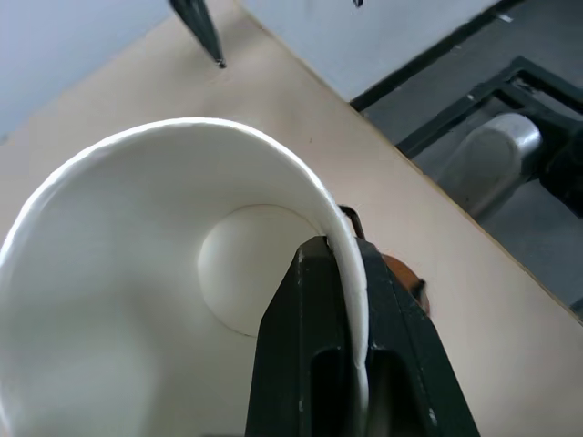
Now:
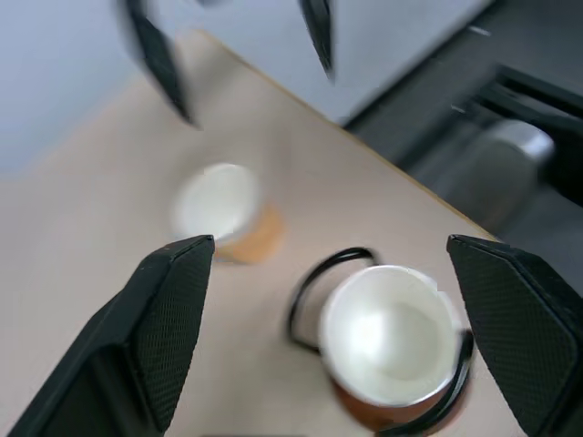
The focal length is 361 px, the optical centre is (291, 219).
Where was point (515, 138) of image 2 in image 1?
[509, 130]
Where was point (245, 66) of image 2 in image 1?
[265, 29]
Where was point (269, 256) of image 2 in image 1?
hidden
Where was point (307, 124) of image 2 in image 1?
[317, 92]
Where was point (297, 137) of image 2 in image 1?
[306, 103]
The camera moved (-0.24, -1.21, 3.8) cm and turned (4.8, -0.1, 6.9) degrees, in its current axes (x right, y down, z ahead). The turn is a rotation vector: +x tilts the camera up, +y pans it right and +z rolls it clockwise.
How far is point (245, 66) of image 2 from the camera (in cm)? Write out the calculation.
Match in image 1: (265, 29)
Lens distortion: small
Without the rotation = (265, 29) rotated by (-4.8, 0.1, -6.9) degrees = (247, 70)
Parallax in y = 70 − 66 = 4 px, too small to triangulate
Estimated depth ≈ 47.3 cm
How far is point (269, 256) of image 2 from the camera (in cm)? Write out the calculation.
Match in image 1: hidden, so can't triangulate
Estimated depth ≈ 33.8 cm
